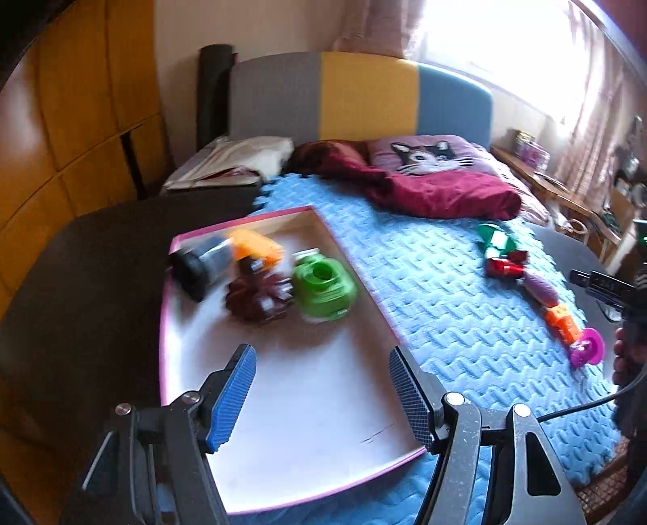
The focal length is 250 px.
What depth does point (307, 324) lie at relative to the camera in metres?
0.225

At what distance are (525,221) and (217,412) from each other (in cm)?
73.1

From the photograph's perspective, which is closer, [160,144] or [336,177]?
[336,177]

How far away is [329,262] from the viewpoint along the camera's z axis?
22.4cm

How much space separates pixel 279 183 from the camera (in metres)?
0.426

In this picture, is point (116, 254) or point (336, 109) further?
point (336, 109)

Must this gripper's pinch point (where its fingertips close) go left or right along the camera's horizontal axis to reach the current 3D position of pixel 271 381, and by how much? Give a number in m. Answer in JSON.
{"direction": "left", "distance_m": 0.040}

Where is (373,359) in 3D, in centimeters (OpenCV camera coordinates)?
(4.4, 6.6, 20.3)

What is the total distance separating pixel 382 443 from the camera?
0.153 m

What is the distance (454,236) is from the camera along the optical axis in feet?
1.110

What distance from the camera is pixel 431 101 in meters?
0.704

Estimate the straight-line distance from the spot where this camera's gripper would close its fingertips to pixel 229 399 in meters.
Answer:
0.060

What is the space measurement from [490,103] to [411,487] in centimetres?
124.5

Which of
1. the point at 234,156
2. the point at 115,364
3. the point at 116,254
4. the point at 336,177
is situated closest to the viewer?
the point at 115,364

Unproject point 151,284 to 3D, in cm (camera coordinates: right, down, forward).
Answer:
(-22.3, 0.3, 27.1)

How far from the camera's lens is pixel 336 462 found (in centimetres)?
14.4

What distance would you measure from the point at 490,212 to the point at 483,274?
168 mm

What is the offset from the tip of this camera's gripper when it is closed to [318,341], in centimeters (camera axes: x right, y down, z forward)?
(-0.2, 1.7, 8.3)

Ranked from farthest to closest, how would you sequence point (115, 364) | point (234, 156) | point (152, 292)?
point (234, 156) > point (152, 292) > point (115, 364)

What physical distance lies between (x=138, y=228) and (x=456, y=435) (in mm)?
518

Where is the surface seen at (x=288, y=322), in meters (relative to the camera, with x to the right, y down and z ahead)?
(-0.030, 0.037, 0.226)

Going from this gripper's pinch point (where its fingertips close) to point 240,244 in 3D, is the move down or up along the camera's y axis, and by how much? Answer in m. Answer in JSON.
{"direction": "up", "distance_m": 0.076}

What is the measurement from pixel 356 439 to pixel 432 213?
13.37 inches

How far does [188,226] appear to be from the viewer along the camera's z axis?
35.7 centimetres

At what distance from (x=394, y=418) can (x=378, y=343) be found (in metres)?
0.070

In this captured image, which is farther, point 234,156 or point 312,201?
point 234,156

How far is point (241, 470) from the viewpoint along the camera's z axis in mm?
135
